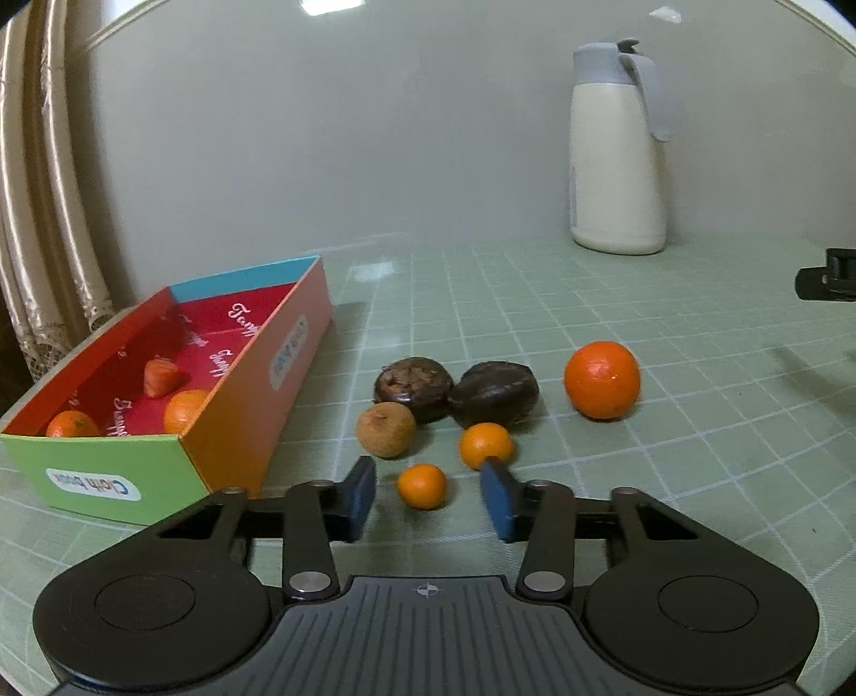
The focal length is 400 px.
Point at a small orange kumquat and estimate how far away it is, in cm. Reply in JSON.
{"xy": [421, 486], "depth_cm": 14.9}
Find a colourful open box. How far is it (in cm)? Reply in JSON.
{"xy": [161, 391], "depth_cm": 25.0}
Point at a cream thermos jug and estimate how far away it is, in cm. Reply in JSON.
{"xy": [618, 150], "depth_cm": 35.3}
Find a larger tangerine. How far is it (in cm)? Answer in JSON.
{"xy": [602, 379], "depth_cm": 17.1}
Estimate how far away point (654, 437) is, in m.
0.170
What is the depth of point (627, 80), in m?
0.309
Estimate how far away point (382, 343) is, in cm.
28.9
